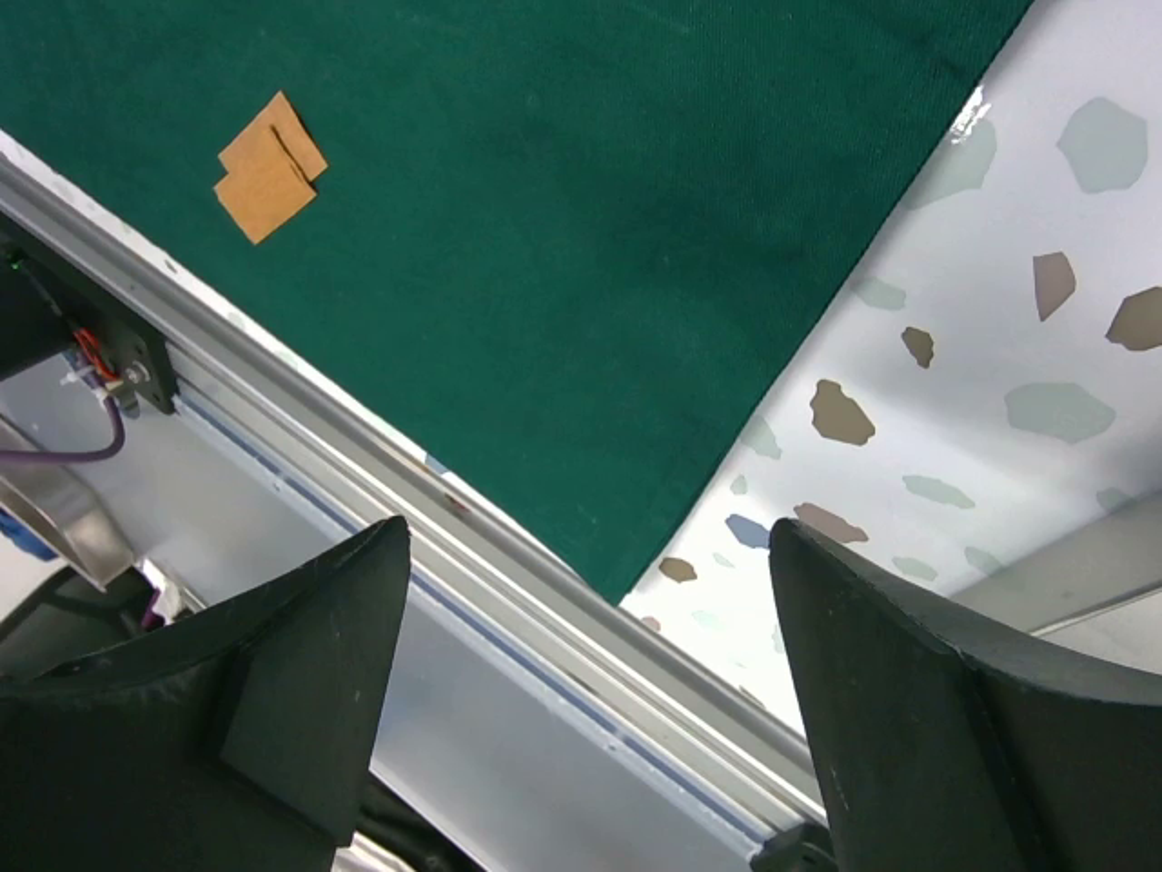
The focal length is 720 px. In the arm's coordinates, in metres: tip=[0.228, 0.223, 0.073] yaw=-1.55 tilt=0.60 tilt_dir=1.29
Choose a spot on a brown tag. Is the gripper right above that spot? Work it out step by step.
Brown tag: pixel (264, 189)
Going straight down, the gripper lands at: (720, 385)
Offset right in the image ≈ -0.181 m
Offset up in the image ≈ 0.016 m
Image right, in the arm's axes = (cos(yaw), sin(yaw)) = (cos(-1.55), sin(-1.55)) = (0.021, -1.000)
Image up, in the arm's axes = (-sin(yaw), cos(yaw)) = (1.000, 0.021)
Move = offset right × image right + offset up × image up = -0.181 × (0.021, -1.000) + 0.016 × (1.000, 0.021) = (0.012, 0.181) m
Goal = tip + move = (0.228, 0.223) + (0.012, 0.181) = (0.240, 0.404) m
Distance to move = √(0.012² + 0.181²) = 0.181 m
Lined up (within 0.02 m)? 0.181 ≥ 0.02, so no
